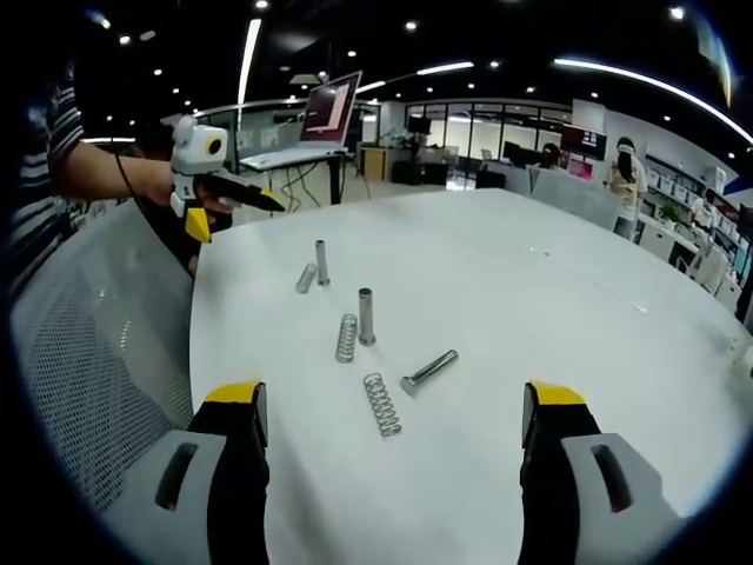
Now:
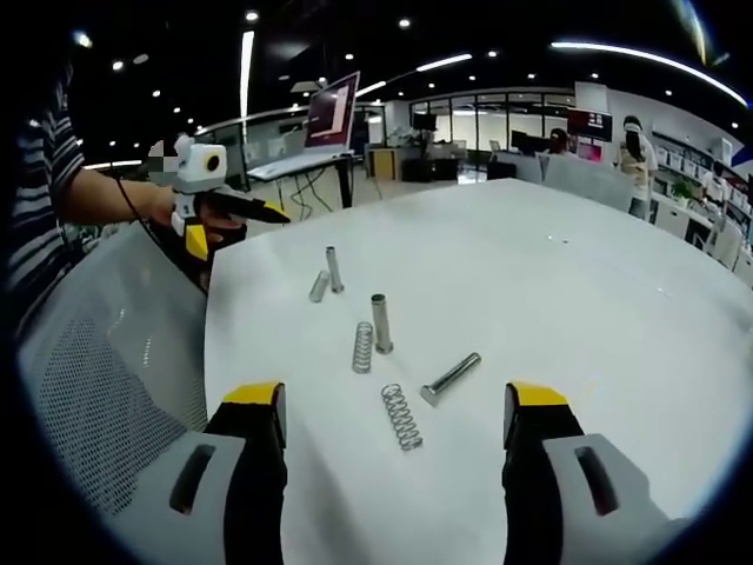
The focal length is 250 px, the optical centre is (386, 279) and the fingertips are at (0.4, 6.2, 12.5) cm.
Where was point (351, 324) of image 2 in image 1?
[336, 315]
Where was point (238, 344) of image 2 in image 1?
[225, 330]
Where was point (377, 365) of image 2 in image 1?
[359, 355]
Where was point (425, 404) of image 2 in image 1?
[404, 394]
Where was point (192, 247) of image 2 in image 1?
[192, 230]
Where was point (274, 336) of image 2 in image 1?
[261, 324]
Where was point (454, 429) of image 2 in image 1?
[431, 418]
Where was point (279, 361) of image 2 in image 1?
[264, 351]
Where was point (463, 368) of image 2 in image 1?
[441, 363]
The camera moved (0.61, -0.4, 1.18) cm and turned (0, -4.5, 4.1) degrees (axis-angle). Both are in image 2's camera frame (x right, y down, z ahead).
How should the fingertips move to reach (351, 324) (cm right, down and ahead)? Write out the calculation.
In image 1: (336, 315)
Lens distortion: small
Without the rotation = (336, 315) rotated by (0, 4.5, -4.1) degrees = (359, 317)
Parallax in x = 359 - 351 = 8 px, too small to triangulate
Estimated depth ≈ 25.9 cm
Right of the camera ≈ -3.7 cm
Down from the camera ≈ 4.8 cm
From the fingertips = (right, down, depth) - fingertips = (-3.7, 4.8, 25.9) - (0.4, 6.2, 12.5) = (-4.1, -1.4, 13.4) cm
Between the fingers? no
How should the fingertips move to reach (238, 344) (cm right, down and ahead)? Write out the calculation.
In image 1: (225, 330)
Lens distortion: too large to triangulate
Estimated depth ≈ 23.7 cm
Right of the camera ≈ -16.6 cm
Down from the camera ≈ 7.3 cm
From the fingertips = (right, down, depth) - fingertips = (-16.6, 7.3, 23.7) - (0.4, 6.2, 12.5) = (-17.0, 1.1, 11.2) cm
Between the fingers? no
